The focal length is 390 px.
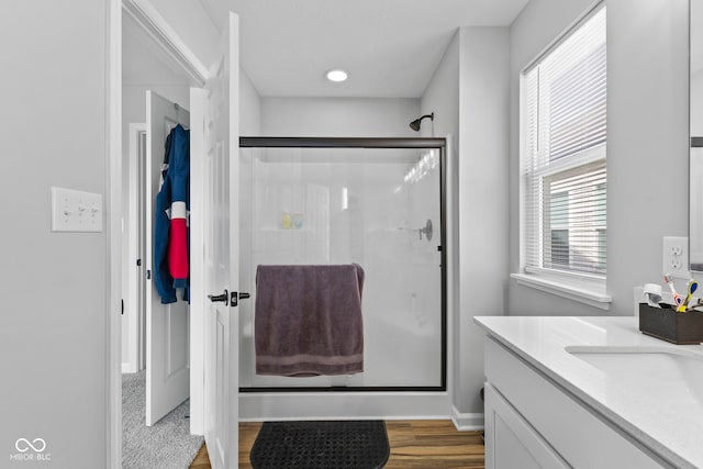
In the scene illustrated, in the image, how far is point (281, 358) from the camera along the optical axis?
2.31 m

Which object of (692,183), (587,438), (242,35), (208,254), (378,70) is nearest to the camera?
(587,438)

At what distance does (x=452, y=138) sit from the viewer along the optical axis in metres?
2.45

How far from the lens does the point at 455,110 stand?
246 cm

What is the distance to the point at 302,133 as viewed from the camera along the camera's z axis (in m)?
3.66

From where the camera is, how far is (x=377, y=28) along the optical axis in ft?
7.82

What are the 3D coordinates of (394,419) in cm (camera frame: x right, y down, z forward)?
(26, 112, 238)

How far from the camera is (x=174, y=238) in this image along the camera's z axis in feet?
7.61

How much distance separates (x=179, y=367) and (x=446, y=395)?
1726 mm

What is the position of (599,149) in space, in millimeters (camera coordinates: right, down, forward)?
(1027, -351, 1619)

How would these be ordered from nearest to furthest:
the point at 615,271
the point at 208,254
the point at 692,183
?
the point at 692,183 → the point at 615,271 → the point at 208,254

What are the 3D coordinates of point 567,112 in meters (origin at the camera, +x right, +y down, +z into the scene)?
(1.03, -0.58, 1.86)

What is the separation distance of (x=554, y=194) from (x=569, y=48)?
0.68 metres

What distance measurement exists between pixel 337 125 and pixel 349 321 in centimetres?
208

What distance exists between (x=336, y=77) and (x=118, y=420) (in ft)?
8.84

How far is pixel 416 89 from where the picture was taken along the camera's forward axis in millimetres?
3451

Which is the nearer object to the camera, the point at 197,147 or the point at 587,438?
the point at 587,438

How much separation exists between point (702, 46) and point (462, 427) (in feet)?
6.72

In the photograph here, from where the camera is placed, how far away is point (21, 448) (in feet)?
3.01

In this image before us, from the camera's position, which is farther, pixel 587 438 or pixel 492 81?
pixel 492 81

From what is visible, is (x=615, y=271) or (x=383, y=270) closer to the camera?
(x=615, y=271)

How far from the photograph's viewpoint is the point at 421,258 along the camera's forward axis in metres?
2.47

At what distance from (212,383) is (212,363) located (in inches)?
5.1
